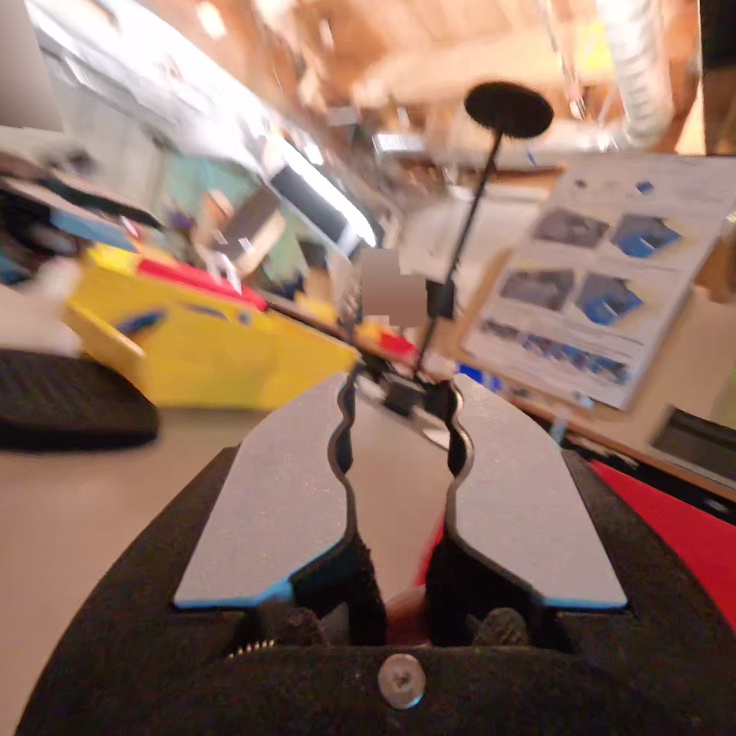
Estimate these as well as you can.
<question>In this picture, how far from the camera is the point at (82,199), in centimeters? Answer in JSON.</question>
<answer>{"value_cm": 42.2}</answer>
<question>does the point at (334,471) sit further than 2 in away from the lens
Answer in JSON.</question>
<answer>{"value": true}</answer>
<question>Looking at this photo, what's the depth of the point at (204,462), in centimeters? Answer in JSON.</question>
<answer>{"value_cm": 34.1}</answer>
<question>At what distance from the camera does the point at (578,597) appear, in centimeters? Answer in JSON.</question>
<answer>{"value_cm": 5.8}</answer>
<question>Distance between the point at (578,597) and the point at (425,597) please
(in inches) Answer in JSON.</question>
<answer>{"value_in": 7.2}</answer>
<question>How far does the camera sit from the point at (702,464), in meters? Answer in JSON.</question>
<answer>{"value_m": 1.930}</answer>
